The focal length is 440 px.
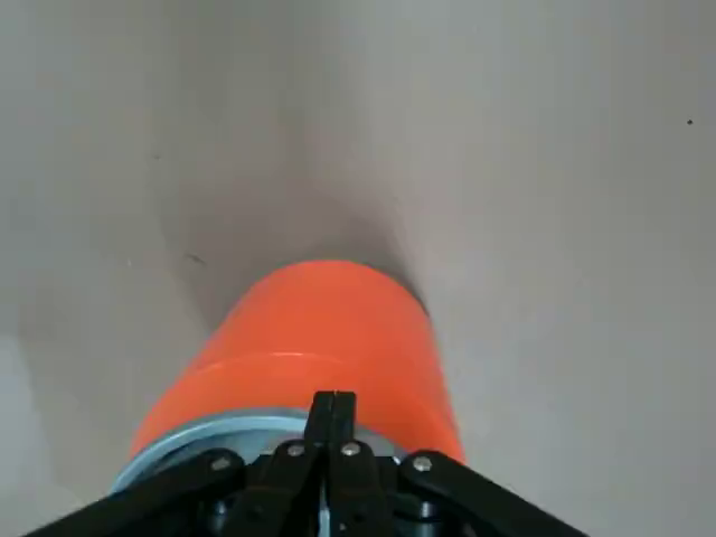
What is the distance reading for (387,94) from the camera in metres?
0.315

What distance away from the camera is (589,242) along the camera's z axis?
34.3cm

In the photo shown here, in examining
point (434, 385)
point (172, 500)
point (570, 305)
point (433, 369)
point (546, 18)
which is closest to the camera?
point (172, 500)

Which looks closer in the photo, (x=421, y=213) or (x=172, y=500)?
(x=172, y=500)

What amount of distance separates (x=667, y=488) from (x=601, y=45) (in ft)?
1.317

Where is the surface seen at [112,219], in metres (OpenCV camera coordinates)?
(-0.199, -0.044, 0.346)

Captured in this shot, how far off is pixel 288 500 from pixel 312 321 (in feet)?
0.454

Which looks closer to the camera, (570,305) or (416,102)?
(416,102)

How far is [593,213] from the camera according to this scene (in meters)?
0.336

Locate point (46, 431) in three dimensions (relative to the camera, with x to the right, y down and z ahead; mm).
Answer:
(-295, 147, 404)

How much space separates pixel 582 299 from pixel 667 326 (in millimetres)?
79

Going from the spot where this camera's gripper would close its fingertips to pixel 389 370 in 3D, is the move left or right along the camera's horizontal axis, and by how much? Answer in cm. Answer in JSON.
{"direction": "right", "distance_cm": 2.2}

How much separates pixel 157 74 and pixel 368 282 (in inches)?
8.51

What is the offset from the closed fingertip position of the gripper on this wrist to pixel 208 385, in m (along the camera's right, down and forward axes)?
(-0.053, -0.006, 0.018)

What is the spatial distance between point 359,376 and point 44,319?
0.333 meters

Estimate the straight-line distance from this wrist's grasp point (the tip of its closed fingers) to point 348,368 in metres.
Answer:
0.029

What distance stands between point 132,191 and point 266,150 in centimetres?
11.3

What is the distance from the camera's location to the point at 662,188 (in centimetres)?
32.9

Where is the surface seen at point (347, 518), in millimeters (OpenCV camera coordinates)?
(-2, 44, 78)

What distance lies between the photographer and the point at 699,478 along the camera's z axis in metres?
0.407

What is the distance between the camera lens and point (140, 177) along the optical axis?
0.336 m

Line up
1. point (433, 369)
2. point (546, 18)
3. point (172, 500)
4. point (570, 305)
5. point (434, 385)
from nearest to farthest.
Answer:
point (172, 500), point (434, 385), point (433, 369), point (546, 18), point (570, 305)

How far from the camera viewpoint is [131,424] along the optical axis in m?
0.400

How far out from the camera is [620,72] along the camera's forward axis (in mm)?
306

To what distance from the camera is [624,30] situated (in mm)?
298

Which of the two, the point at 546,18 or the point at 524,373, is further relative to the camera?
the point at 524,373

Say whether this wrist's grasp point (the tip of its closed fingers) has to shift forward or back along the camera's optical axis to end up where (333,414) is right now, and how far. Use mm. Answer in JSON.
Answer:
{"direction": "back", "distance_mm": 23}
